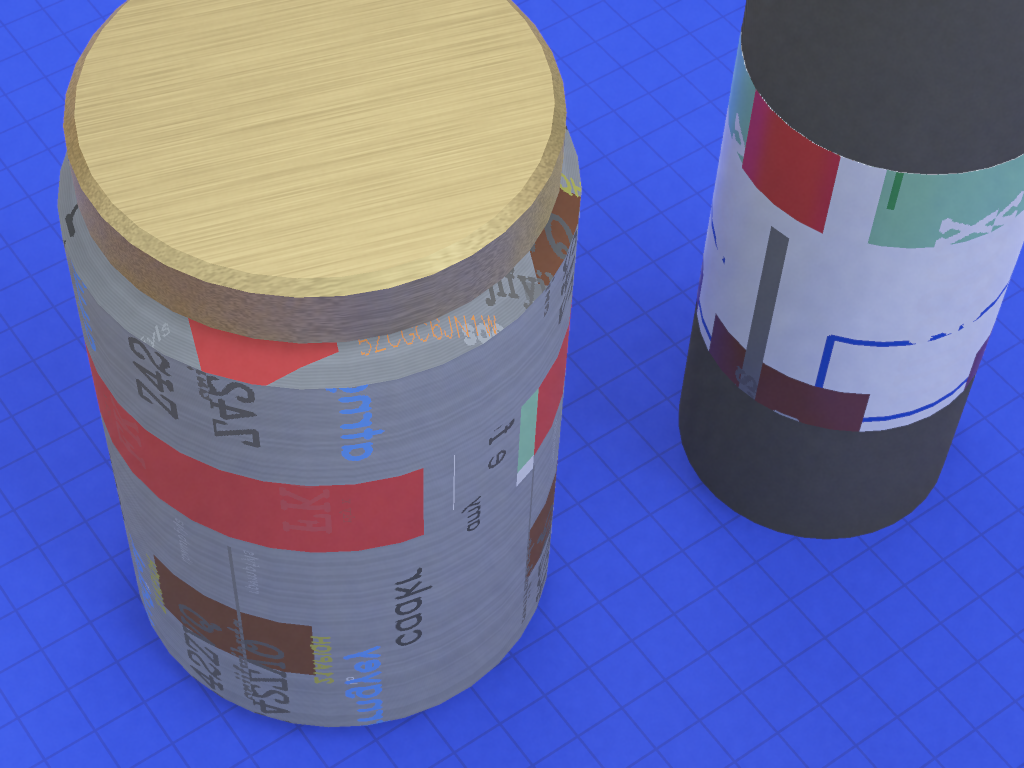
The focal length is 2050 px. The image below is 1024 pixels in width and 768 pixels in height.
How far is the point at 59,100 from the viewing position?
1.676 ft

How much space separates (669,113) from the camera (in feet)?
1.69

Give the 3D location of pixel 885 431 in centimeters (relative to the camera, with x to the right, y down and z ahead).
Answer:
(7.5, 0.9, 41.0)

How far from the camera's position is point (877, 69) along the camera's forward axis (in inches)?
13.08

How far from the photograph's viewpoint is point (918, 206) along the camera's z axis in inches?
13.96

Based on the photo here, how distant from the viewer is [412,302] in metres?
0.31

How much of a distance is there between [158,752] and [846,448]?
150mm

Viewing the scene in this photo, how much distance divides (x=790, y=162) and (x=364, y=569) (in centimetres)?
10.3

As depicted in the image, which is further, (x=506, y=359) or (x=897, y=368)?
(x=897, y=368)

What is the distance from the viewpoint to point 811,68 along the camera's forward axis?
1.119ft

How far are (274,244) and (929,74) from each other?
0.11 metres

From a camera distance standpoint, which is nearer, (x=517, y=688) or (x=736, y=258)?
(x=736, y=258)

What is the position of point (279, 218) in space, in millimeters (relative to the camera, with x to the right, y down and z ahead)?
(-35, -25, 308)

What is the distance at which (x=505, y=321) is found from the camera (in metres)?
0.32

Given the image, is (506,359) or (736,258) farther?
(736,258)

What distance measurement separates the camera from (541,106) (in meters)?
0.32

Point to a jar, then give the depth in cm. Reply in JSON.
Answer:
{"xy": [327, 334], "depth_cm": 30.9}
